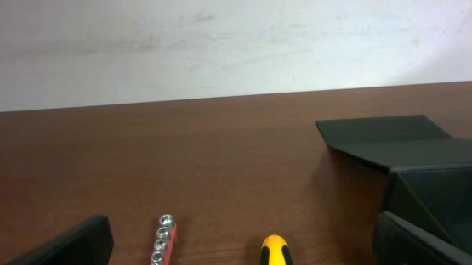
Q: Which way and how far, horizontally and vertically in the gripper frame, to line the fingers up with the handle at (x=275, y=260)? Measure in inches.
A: 1.1 to the right, then 5.1 down
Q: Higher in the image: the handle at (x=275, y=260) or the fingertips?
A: the fingertips
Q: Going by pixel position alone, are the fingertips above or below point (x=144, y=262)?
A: above
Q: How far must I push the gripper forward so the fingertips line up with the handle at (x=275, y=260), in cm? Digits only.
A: 9.1
